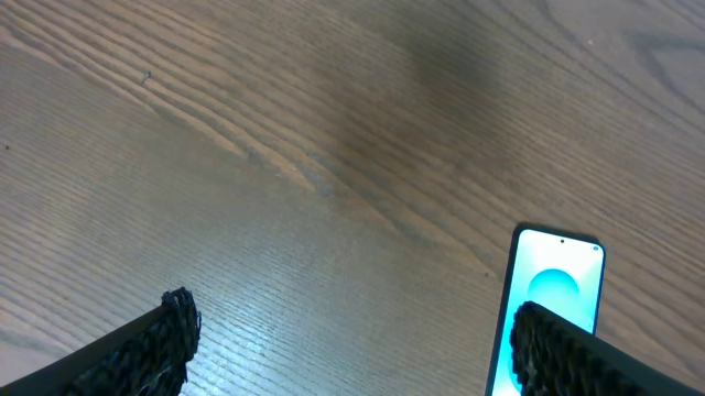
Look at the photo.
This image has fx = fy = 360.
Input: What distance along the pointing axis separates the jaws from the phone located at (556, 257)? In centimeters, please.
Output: 16.5 cm
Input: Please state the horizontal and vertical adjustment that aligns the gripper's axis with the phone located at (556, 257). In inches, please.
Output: Right by 6.4 in and down by 3.8 in
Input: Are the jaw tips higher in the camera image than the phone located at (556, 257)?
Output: No
